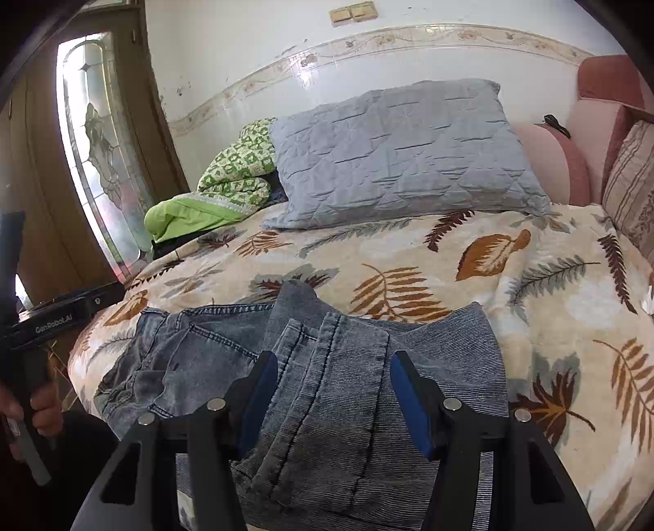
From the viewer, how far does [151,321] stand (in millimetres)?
305

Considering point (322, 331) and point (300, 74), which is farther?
point (300, 74)

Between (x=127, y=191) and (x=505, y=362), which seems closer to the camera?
(x=505, y=362)

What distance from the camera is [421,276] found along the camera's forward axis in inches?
13.08

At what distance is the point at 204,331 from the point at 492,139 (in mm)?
614

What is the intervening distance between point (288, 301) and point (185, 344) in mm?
132

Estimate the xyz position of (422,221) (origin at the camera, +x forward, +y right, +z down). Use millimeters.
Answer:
(452, 176, -129)

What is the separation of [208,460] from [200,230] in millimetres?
736

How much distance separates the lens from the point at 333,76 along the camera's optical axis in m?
0.685

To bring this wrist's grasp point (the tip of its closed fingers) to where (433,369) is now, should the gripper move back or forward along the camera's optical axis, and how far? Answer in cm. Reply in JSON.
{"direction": "forward", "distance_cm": 4.7}

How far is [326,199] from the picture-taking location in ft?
1.643

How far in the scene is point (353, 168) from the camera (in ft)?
1.615

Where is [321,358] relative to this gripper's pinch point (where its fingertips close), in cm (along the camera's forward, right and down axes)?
(8.4, -1.0, 2.4)

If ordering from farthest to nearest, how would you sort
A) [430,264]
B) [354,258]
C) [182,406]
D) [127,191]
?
[127,191], [354,258], [430,264], [182,406]

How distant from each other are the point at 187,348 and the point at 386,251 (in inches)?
12.78

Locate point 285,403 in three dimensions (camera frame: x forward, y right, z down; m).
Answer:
(0.190, -0.038, 0.095)

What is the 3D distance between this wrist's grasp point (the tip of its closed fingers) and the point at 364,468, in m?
0.083

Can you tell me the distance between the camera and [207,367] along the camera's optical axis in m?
0.228

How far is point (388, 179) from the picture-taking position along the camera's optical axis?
1.503 ft

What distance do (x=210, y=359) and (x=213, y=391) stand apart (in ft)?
0.122

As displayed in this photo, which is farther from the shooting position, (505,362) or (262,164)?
(262,164)

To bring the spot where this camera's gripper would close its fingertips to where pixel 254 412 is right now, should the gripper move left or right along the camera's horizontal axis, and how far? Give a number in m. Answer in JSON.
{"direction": "left", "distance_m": 0.029}

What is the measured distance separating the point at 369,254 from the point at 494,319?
0.247m

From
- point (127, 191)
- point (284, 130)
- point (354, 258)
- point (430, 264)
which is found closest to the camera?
point (430, 264)

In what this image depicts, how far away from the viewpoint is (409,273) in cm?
34.4

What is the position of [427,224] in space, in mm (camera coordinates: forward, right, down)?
(443, 182, -121)

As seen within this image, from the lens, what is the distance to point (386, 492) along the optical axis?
0.345 feet
